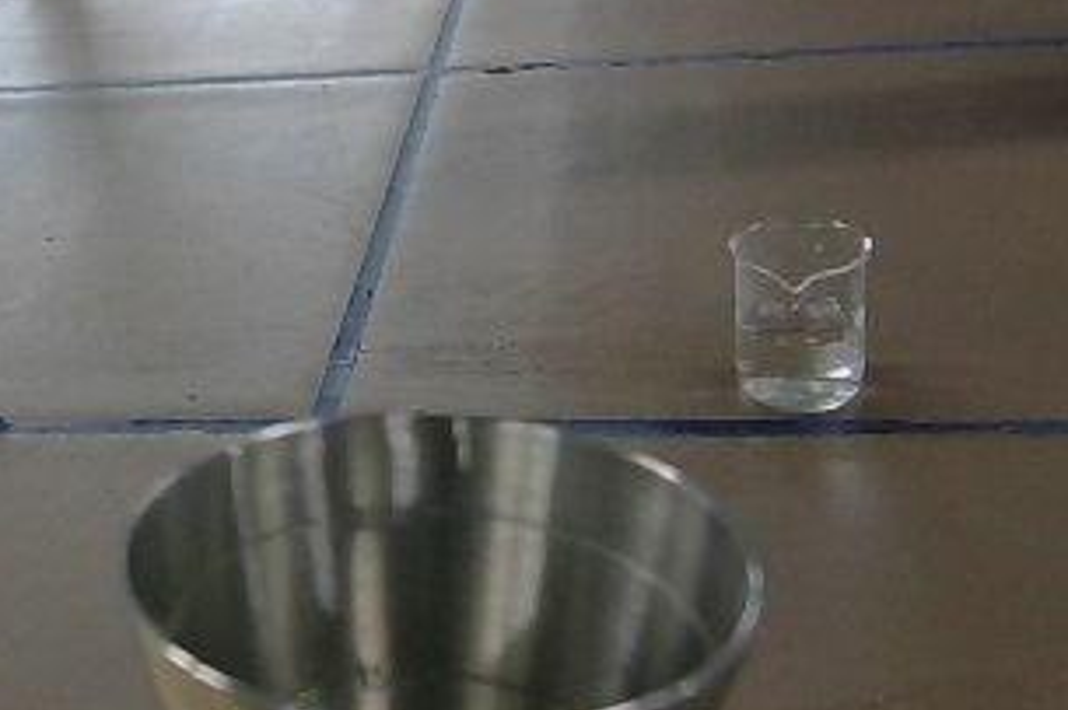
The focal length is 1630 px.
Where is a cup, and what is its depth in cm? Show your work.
Location: (810, 341)
Edges: (737, 314), (866, 314)
Apparent span = 866 − 737 = 129 px
Physical span ≈ 4.5 cm
Depth = focal length × physical span / apparent span = 1630 × 4.5 / 129 = 56.9 cm
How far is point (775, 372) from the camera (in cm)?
58.7
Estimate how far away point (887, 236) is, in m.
0.69
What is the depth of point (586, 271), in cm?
68.8
